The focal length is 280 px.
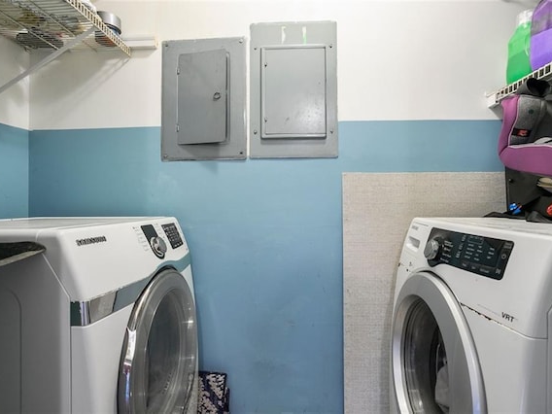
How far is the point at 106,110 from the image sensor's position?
1439 mm

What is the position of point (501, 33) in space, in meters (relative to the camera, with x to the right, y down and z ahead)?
(1.06, -0.82, 1.30)

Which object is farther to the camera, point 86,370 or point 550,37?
point 550,37

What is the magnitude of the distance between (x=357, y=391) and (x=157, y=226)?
114 cm

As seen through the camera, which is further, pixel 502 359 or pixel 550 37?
pixel 550 37

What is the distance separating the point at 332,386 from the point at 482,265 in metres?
0.98

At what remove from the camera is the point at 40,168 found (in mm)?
1459

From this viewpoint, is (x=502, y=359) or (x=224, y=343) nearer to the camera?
(x=502, y=359)

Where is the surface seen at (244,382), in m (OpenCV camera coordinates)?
(-0.15, 0.84, 1.35)

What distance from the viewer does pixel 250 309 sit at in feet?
4.48

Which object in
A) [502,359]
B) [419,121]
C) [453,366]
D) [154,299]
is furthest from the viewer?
[419,121]

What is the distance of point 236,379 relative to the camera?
136cm

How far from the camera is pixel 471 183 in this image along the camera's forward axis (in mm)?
1299

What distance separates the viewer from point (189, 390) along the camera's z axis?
114 centimetres

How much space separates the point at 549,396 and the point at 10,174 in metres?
2.03

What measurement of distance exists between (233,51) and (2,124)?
1.11 meters

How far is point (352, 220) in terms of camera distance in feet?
4.35

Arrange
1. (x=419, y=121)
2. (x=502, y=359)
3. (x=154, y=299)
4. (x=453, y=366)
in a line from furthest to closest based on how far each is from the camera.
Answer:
1. (x=419, y=121)
2. (x=154, y=299)
3. (x=453, y=366)
4. (x=502, y=359)

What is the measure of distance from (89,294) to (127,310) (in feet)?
0.48

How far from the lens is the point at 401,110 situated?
52.4 inches

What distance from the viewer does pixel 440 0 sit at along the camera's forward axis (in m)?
1.32

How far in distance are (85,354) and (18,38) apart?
148 centimetres

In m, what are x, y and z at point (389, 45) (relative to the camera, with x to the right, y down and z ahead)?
(0.54, -0.77, 1.33)
